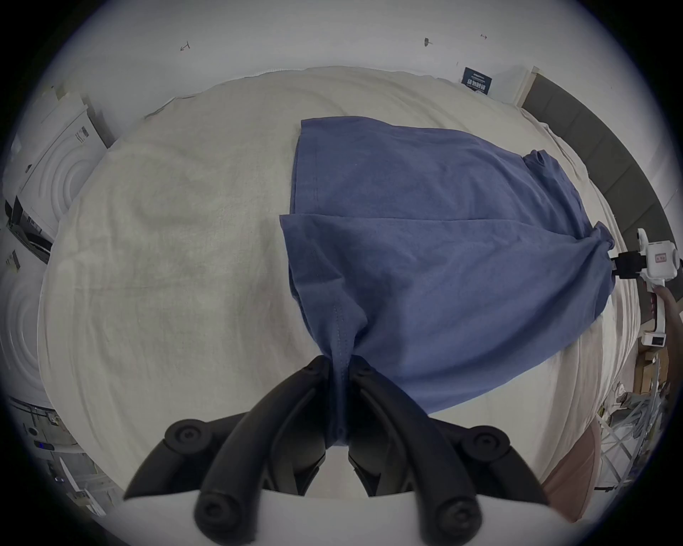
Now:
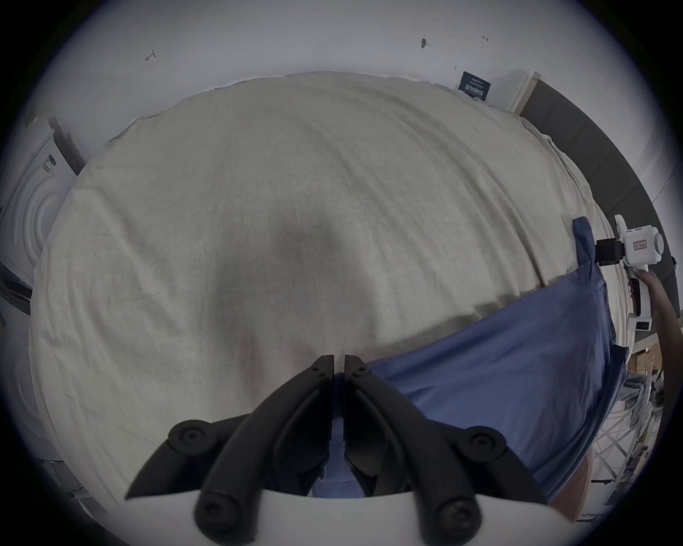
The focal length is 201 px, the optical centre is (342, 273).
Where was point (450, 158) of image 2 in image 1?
[431, 118]
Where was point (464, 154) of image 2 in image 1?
[445, 118]
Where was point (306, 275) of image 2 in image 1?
[315, 159]
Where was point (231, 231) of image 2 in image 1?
[267, 143]
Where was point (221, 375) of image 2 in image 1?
[243, 210]
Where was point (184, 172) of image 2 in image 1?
[229, 122]
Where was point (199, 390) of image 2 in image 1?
[221, 224]
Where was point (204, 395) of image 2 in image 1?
[223, 226]
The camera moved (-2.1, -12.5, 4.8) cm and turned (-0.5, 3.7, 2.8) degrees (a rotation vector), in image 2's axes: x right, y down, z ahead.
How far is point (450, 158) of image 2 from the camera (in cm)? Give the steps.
Match in image 1: (431, 118)
Lens distortion: too large to triangulate
Estimated depth ~ 22.2 cm
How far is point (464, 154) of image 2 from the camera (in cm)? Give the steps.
Match in image 1: (445, 118)
Lens distortion: too large to triangulate
Estimated depth ~ 23.5 cm
